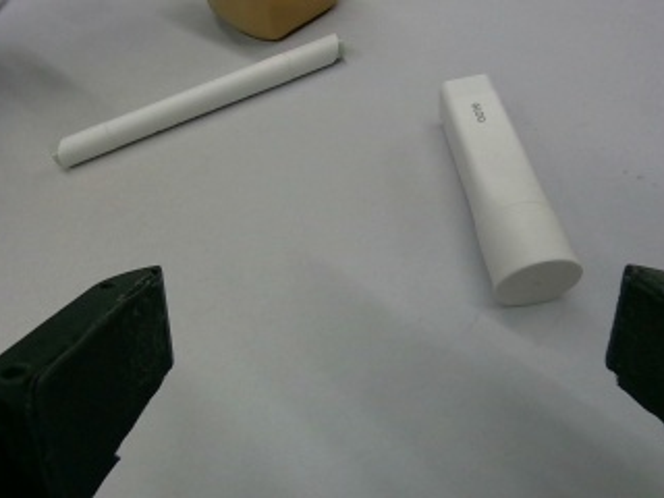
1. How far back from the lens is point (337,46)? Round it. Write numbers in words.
twenty-two centimetres
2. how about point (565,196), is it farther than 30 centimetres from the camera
no
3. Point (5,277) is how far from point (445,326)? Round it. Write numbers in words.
seventeen centimetres
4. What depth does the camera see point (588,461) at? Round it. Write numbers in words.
eleven centimetres
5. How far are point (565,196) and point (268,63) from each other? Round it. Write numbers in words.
fifteen centimetres
